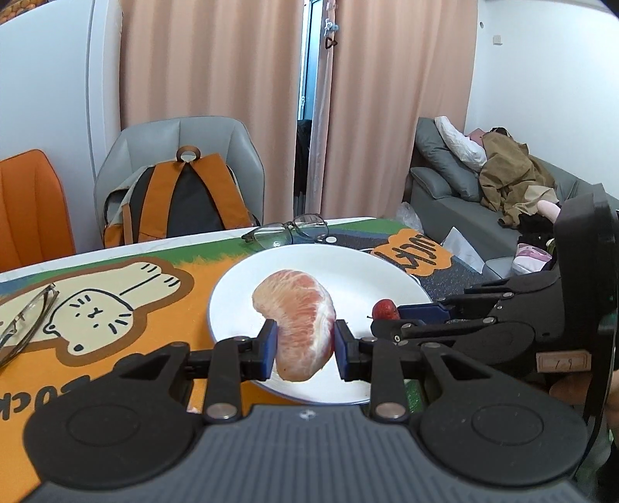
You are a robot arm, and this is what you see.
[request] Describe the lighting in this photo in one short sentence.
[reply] The room is evenly and brightly lit, so most things are clear to see.
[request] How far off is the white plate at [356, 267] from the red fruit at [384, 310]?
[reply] 9.4 cm
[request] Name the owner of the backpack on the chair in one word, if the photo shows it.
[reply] Unknown
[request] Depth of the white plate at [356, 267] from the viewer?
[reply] 31.7 cm
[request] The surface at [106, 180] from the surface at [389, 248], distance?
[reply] 67.9 cm
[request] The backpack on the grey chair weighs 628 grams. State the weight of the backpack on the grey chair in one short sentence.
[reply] The backpack weighs 628 grams.
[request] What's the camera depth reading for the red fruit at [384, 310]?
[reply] 23.0 cm
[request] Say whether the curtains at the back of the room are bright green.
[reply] No, they aren't.
